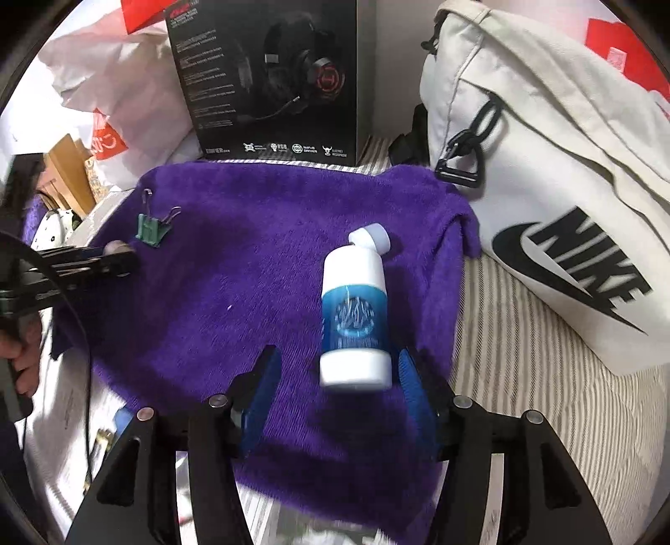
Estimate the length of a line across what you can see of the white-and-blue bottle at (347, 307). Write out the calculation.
Real span: about 3.2 cm
Edges: (322, 307), (386, 307)
Apparent span = 386 - 322 = 64 px
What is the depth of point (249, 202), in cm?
21.4
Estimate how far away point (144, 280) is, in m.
0.178
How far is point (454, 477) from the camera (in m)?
0.046
